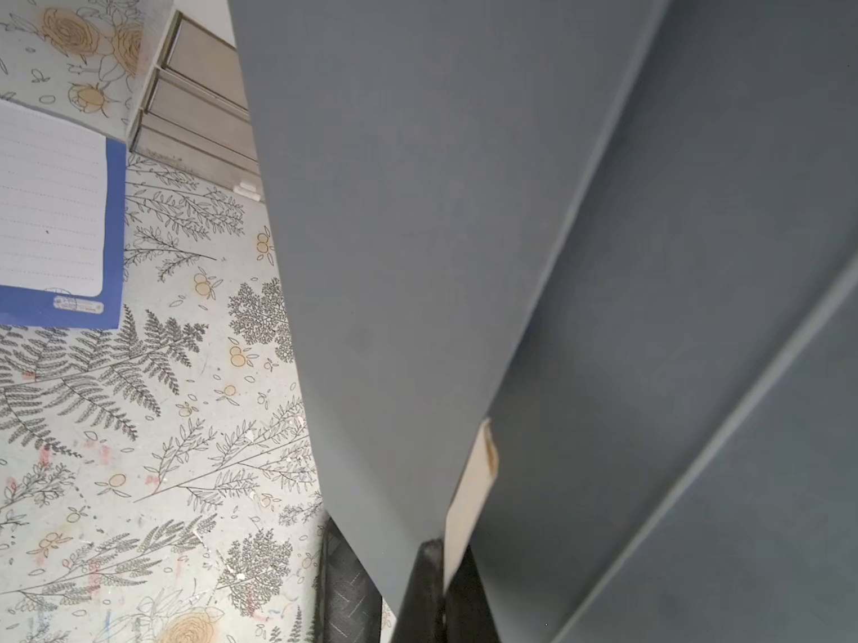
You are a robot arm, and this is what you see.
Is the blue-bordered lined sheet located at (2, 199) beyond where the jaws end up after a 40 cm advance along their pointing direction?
No.
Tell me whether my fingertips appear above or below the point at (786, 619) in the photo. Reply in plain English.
In the photo, the fingertips are above the point at (786, 619).
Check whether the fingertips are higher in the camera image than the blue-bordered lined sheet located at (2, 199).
No.
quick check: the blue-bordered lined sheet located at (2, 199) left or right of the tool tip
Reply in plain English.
For alignment with the blue-bordered lined sheet located at (2, 199), the direction of travel is left.
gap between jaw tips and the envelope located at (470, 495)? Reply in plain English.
The straight-line distance between the gripper tips and the envelope located at (470, 495) is 1.3 in.
